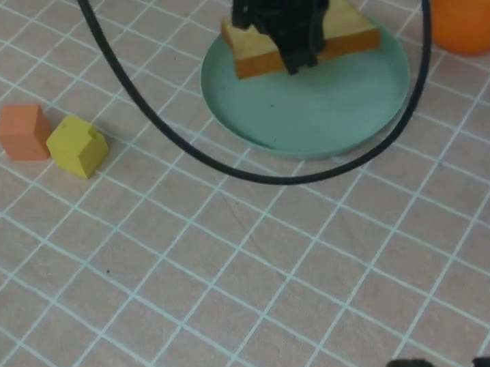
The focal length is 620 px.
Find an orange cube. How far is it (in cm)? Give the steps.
Position in the image: (23, 131)
Edge pixels: (24, 104), (24, 160)
Apparent size = 160 - 104 = 56 px
Actual size ≈ 4.9 cm
Depth = focal length · actual size / apparent size = 620 · 4.9 / 56 = 54.2 cm
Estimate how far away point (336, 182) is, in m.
0.52
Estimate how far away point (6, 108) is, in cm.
54.2
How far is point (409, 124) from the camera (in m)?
0.54
